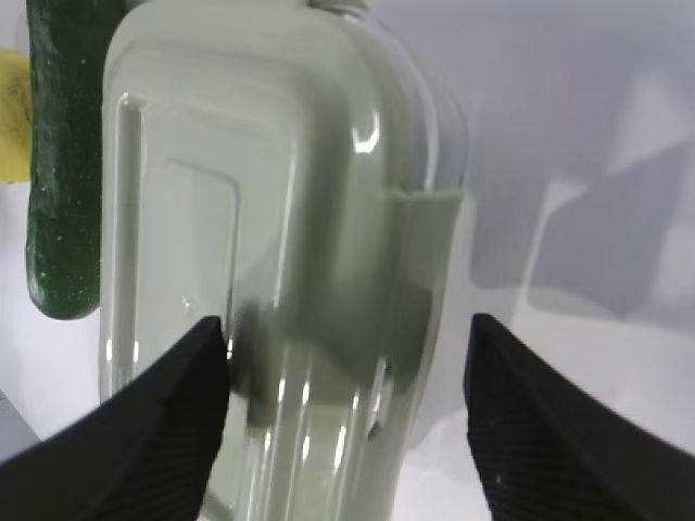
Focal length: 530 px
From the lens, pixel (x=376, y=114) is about 93mm away.
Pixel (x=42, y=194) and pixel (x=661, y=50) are 224mm apart.
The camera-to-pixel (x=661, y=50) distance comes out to 112mm.
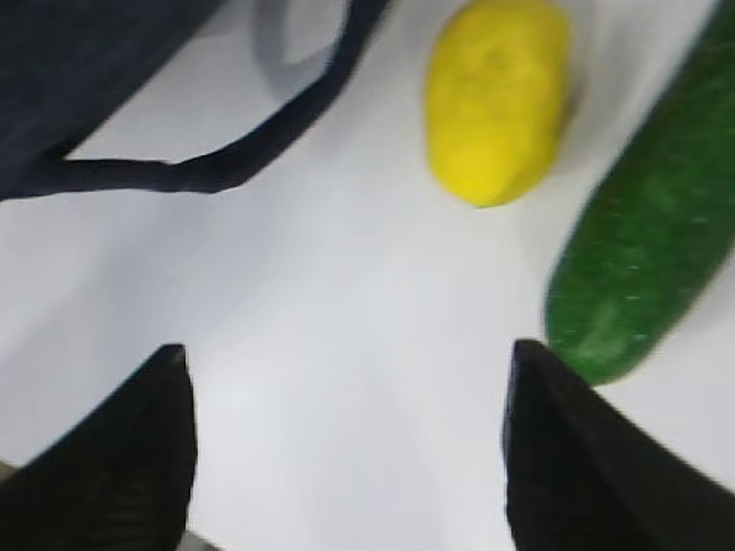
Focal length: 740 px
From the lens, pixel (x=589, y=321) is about 226mm away.
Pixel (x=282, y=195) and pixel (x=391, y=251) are 80mm apart.
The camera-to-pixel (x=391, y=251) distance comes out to 344mm.
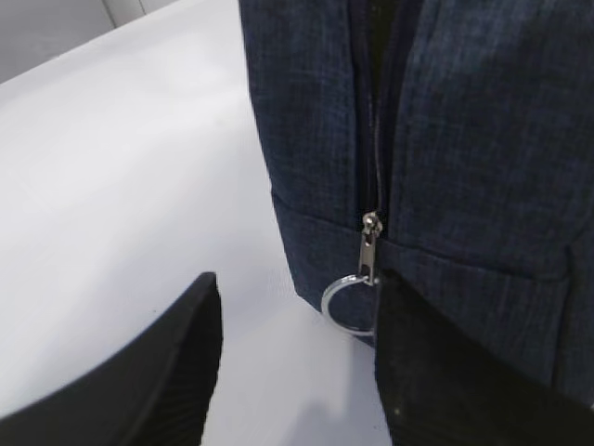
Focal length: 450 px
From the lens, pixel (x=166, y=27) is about 622mm away.
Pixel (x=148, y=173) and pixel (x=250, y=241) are 132mm apart.
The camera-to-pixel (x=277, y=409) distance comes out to 198mm.
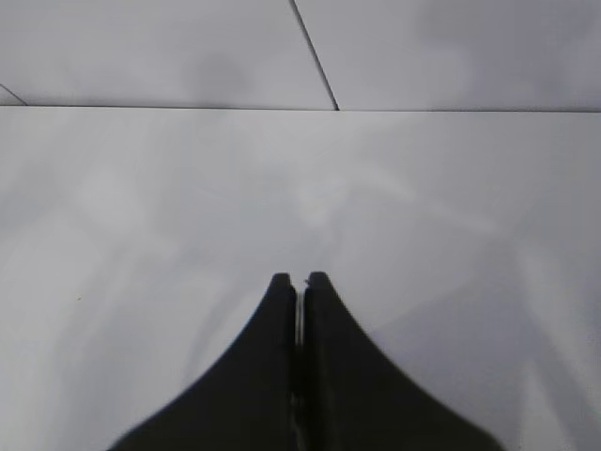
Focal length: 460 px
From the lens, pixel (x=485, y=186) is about 315mm away.
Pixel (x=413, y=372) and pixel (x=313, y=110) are 233mm apart.
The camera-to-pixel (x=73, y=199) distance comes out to 439mm.
